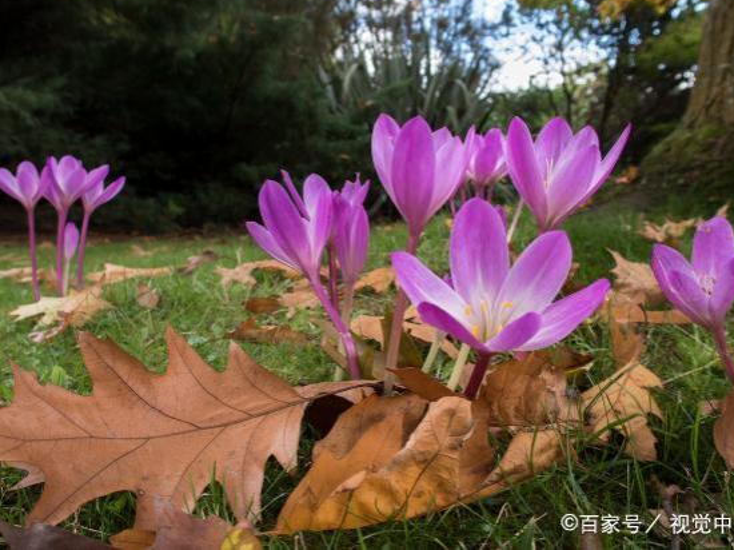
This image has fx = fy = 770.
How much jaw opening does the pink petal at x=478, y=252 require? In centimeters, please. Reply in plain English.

The breadth of the pink petal at x=478, y=252 is about 2.3 centimeters.

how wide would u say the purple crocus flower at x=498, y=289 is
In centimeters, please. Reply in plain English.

A gripper closing on the purple crocus flower at x=498, y=289 needs an opening of about 8.1 centimeters.

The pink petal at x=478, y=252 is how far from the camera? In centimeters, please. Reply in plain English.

Along the camera's viewing axis, the pink petal at x=478, y=252 is 30.6 centimeters out.

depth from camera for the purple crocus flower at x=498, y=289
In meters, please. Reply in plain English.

The purple crocus flower at x=498, y=289 sits 0.307 meters from the camera.

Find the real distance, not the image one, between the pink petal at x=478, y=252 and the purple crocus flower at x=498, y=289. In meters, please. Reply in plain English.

The direct distance between the pink petal at x=478, y=252 and the purple crocus flower at x=498, y=289 works out to 0.017 meters.

